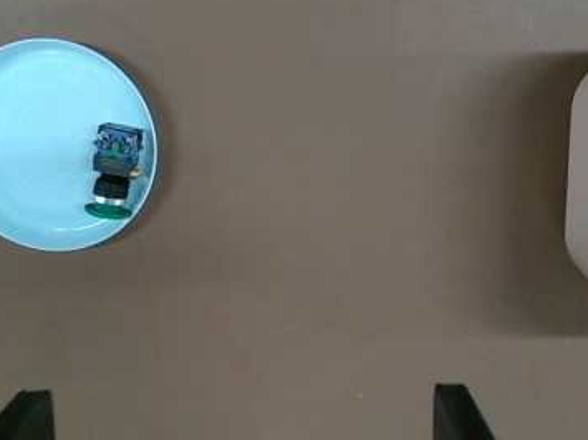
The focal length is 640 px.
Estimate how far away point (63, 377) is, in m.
0.607
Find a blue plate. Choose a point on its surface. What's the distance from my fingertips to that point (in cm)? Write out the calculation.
Where the fingertips would meet: at (248, 398), depth ≈ 16.4 cm
Blue plate: at (27, 108), depth ≈ 56.0 cm
Forward = object depth - fingertip depth = 56.0 - 16.4 = 39.6 cm
Right of the fingertips ≈ -21.8 cm
Down from the fingertips ≈ -10.4 cm
Straight-line distance = √(forward² + right² + down²) = √(39.6² + (-21.8)² + (-10.4)²) = 46.4 cm
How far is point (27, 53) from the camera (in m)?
0.549
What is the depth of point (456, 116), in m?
0.551
